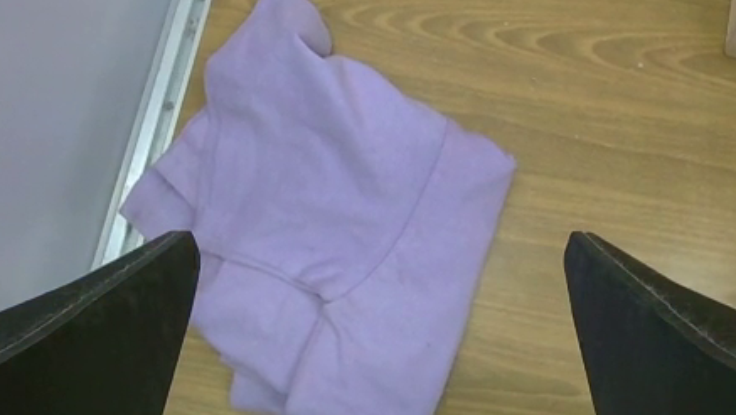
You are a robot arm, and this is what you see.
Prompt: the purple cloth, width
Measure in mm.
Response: 210 millimeters

